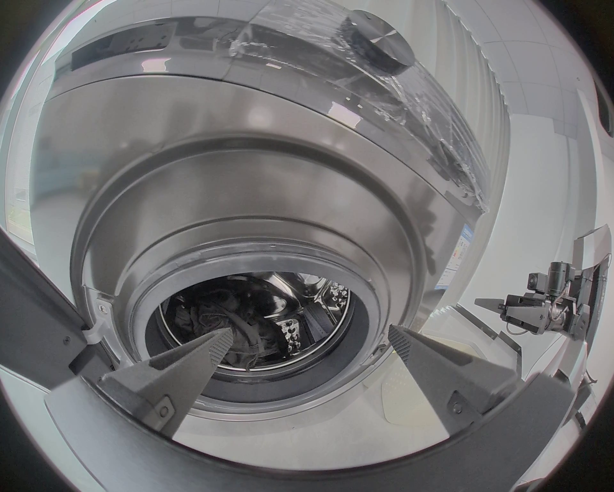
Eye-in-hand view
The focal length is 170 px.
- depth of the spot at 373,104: 8.5 cm
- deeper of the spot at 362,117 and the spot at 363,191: the spot at 363,191
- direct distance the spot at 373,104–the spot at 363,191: 6.3 cm
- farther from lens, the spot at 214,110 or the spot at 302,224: the spot at 302,224
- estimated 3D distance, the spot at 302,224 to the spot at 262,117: 7.3 cm
